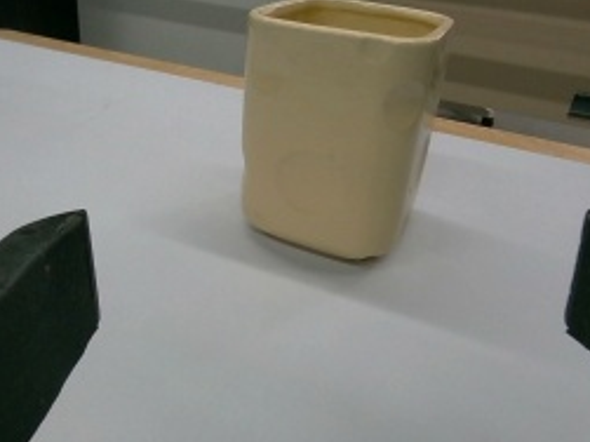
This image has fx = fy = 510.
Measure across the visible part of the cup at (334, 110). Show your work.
Actual size ~ 13.0 cm
Edge pixels: (309, 247), (354, 2)
Apparent size = sqrt((354 - 309)**2 + (247 - 2)**2) = 249 px
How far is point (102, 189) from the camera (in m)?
0.298
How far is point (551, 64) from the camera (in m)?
1.264
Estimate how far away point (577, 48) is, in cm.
122.5
